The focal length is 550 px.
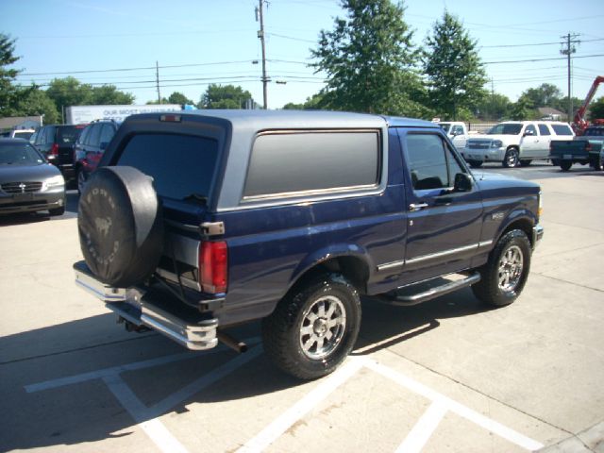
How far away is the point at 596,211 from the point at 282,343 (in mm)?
10746

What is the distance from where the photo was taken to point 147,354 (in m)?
4.69

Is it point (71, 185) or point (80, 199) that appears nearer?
point (80, 199)

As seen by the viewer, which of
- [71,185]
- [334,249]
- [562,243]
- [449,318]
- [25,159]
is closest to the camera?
[334,249]

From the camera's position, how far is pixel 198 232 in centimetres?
344

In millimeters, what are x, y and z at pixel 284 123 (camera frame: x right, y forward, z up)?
(-124, 3879, 734)

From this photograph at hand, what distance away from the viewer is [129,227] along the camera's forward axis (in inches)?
137

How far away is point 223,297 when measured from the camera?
3.46 metres

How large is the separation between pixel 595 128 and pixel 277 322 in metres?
24.8

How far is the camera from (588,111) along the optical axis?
71.0 meters

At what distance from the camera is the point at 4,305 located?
582 cm

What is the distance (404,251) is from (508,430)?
5.30 ft

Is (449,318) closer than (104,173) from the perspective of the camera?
No

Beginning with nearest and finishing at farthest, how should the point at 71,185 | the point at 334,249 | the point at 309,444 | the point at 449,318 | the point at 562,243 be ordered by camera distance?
1. the point at 309,444
2. the point at 334,249
3. the point at 449,318
4. the point at 562,243
5. the point at 71,185

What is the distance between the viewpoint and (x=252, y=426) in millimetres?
3574

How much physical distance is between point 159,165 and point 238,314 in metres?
1.35

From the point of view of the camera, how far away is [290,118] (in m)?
3.97

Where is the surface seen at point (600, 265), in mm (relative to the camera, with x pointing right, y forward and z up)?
(4204, 7691, -551)

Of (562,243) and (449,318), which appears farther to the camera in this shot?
(562,243)

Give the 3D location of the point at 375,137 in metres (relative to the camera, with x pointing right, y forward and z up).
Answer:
(0.60, 4.49, 0.73)

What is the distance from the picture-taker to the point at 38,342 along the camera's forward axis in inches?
193

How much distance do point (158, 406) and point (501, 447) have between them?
2293 millimetres

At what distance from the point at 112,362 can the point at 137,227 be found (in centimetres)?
161
